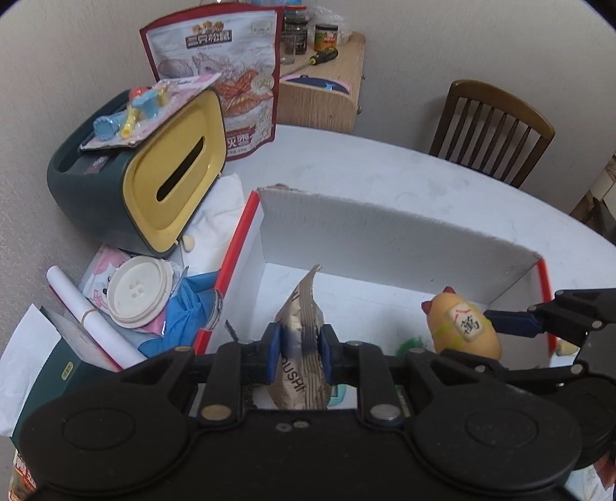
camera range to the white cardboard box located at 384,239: 25.1 centimetres.
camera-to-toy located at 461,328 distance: 18.1 centimetres.
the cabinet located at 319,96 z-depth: 41.9 centimetres.
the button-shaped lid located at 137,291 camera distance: 26.7 centimetres.
